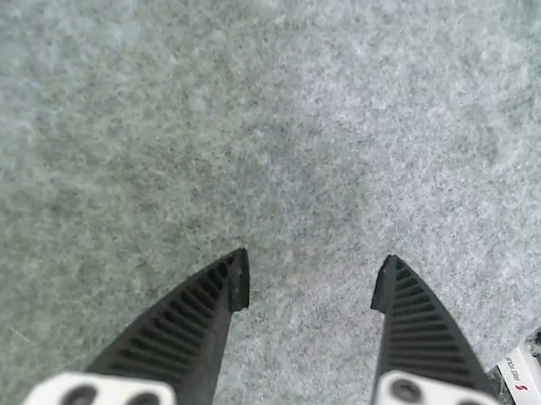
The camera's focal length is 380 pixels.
### Estimate how far the spot at pixel x=435, y=247 lies from the grey carpet near x=254, y=126 in the physical scene.
90 mm

### Find the distance between the grey carpet near x=254, y=126 and the camera.
134 mm

### distance from camera to the spot at pixel x=96, y=81?
118 mm

### In this picture, how far from the camera is the spot at pixel x=297, y=118?
139 mm

### Please determine whether the spot at pixel x=435, y=247 is closer to the camera than the spot at pixel x=19, y=195. Answer yes or no.
No

### How far is the spot at pixel x=455, y=372 from the spot at pixel x=297, y=118?
94 mm

### If I'm looking through this camera, how far away is the spot at pixel x=455, y=372?
81 mm

